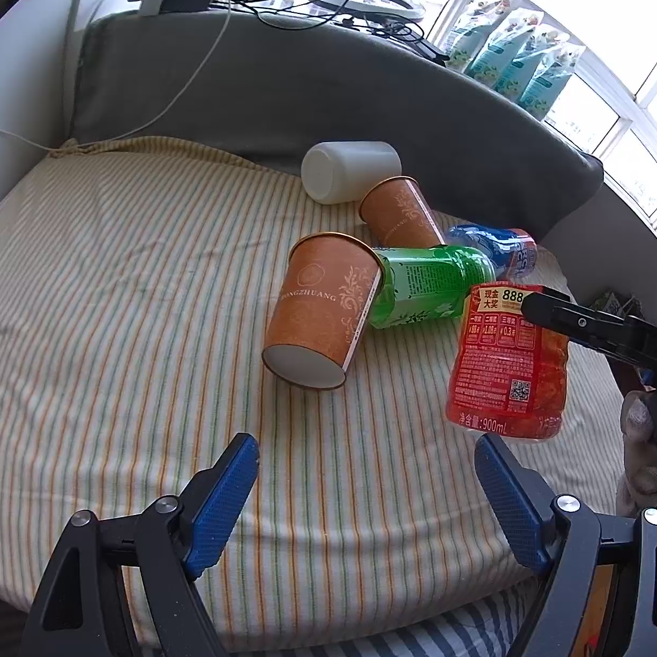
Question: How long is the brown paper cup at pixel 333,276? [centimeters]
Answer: 10.1 cm.

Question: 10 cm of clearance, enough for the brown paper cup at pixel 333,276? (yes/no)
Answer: Yes

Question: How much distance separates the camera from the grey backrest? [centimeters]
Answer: Around 30.1 cm.

